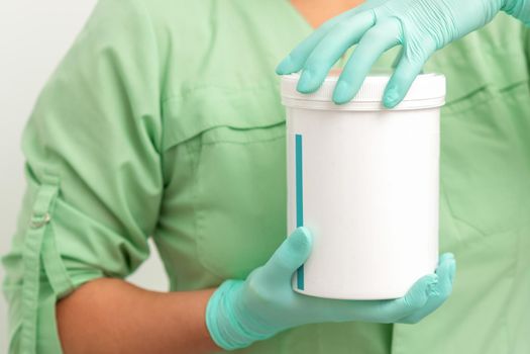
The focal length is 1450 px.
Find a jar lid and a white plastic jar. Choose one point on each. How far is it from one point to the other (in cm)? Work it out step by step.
Jar lid: pixel (367, 93), depth ≈ 104.3 cm
White plastic jar: pixel (363, 187), depth ≈ 105.3 cm
Difference in the image plane ≈ 6.8 cm
Depth difference = 105.3 - 104.3 = 1.0 cm
Straight-line distance = sqrt(difference in the image plane^2 + depth difference^2) = sqrt(6.8^2 + 1.0^2) = 6.9 cm
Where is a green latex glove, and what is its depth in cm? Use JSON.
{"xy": [295, 308], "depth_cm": 115.2}
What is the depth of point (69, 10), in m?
1.583
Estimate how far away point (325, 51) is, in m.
1.072
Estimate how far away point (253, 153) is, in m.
1.225
